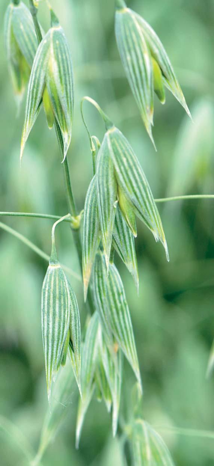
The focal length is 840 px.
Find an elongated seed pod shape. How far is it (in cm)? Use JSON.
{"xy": [54, 85], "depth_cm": 14.1}
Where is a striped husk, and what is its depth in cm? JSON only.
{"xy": [54, 318], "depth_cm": 14.3}
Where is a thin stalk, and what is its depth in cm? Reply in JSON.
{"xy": [66, 165], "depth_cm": 14.7}
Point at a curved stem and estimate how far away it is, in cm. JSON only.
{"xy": [100, 112], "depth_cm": 13.8}
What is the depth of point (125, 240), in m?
0.144
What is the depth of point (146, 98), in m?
0.139
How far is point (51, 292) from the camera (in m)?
0.144
